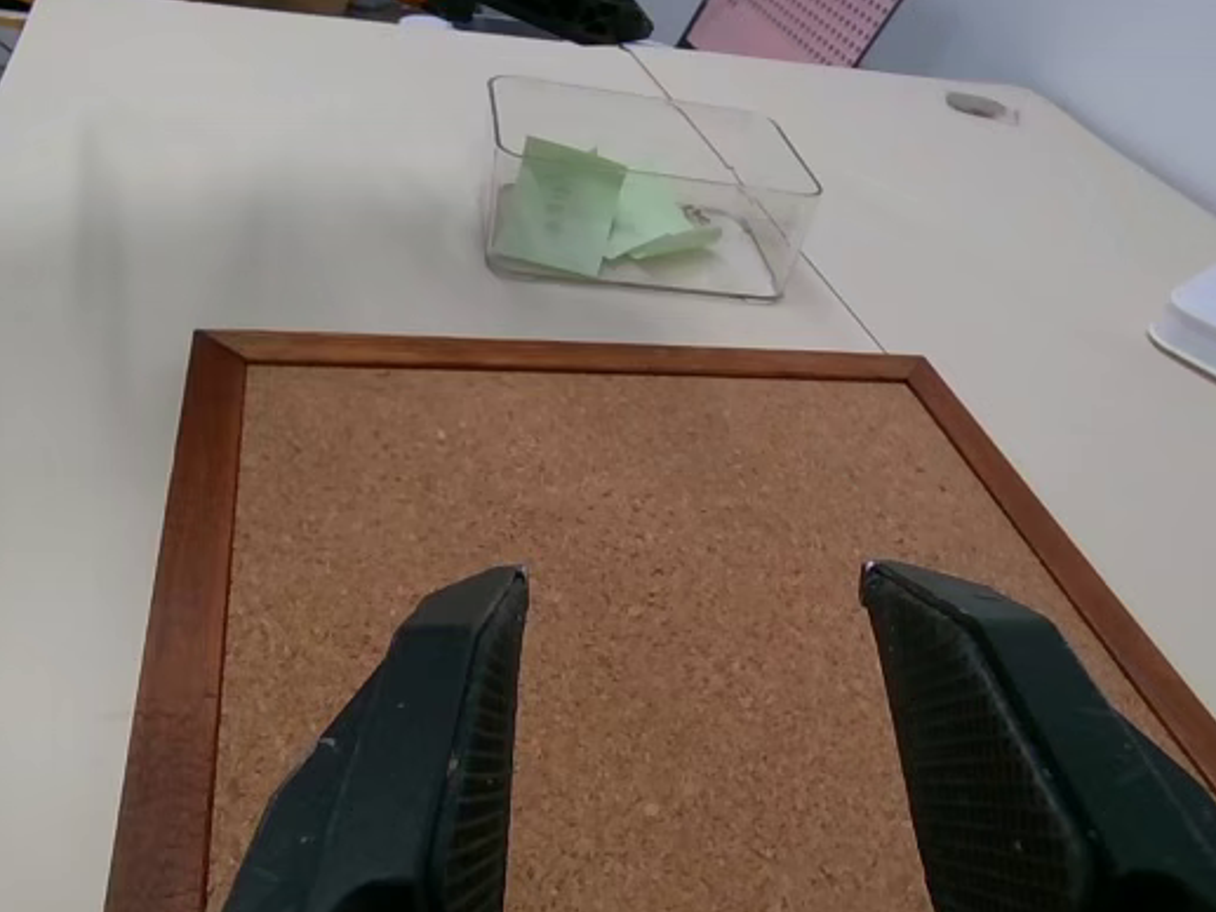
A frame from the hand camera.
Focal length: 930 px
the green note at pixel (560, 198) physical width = 48 mm.
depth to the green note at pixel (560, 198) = 394 mm.
